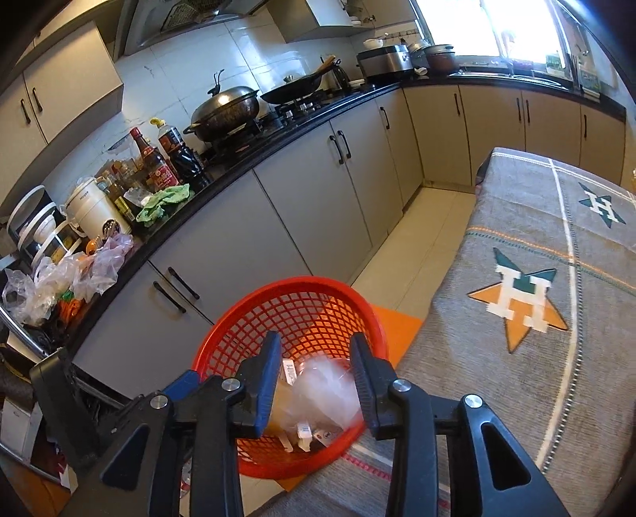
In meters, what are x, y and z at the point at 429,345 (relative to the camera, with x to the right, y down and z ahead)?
(0.087, 0.054, 0.164)

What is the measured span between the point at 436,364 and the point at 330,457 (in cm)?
9.9

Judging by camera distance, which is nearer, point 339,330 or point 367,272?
point 339,330

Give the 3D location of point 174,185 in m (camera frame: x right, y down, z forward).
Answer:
(-0.446, -0.287, 0.650)

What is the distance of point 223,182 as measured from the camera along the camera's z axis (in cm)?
59.9

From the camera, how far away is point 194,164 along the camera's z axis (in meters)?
0.714

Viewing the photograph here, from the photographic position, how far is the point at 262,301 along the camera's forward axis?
0.283 m

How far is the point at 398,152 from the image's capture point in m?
1.198

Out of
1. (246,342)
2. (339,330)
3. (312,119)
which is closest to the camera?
(339,330)

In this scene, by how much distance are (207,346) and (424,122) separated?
1.585 meters

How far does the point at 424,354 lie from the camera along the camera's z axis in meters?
0.161

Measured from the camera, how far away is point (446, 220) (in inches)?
49.66

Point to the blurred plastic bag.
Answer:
(324,392)

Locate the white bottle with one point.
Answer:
(304, 434)

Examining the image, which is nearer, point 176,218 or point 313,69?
point 176,218

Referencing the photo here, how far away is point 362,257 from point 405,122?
0.882 metres

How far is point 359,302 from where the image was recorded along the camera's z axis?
0.212m

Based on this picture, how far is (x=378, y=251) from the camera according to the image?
129.9 cm

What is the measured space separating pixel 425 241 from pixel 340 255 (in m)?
0.524
